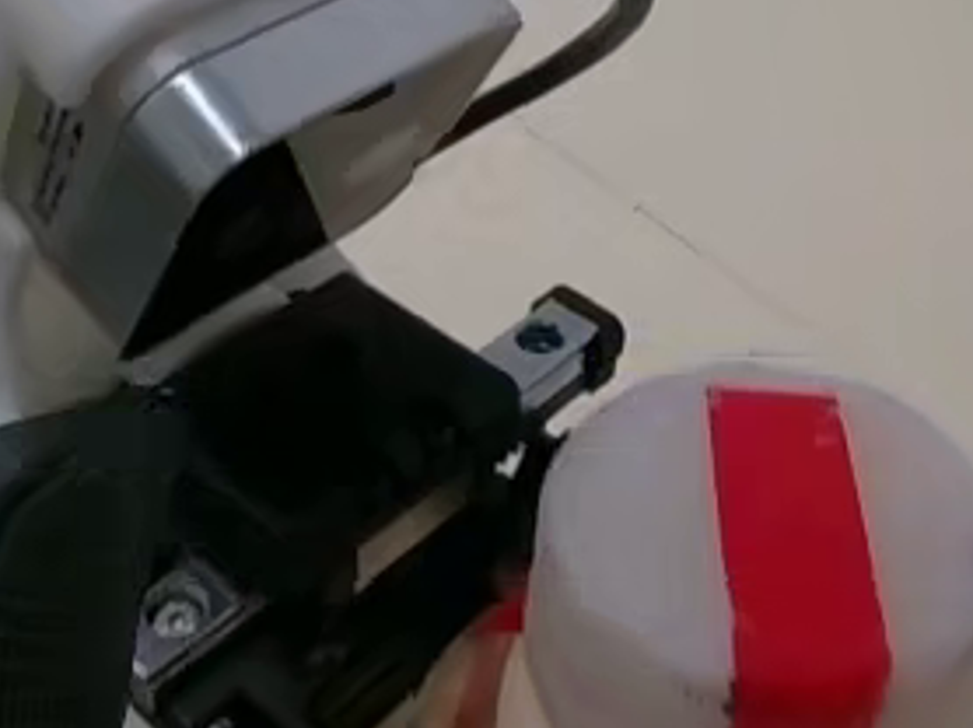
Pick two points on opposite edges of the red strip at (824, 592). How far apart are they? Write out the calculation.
Physical size ≈ 1.2 cm
Endpoints: (729, 596), (876, 590)
Size in the image = √((876 − 729)² + (596 − 590)²) = 147 px
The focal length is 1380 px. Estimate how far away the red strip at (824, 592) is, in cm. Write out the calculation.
Distance from the camera = focal length × physical size ÷ size in the image = 1380 × 1.2 ÷ 147 = 11.3 cm
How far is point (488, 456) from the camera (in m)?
0.167
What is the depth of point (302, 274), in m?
0.182
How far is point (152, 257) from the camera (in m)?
0.124
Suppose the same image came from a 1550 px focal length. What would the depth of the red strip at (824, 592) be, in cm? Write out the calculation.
Distance from the camera = focal length × physical size ÷ size in the image = 1550 × 1.2 ÷ 147 = 12.7 cm
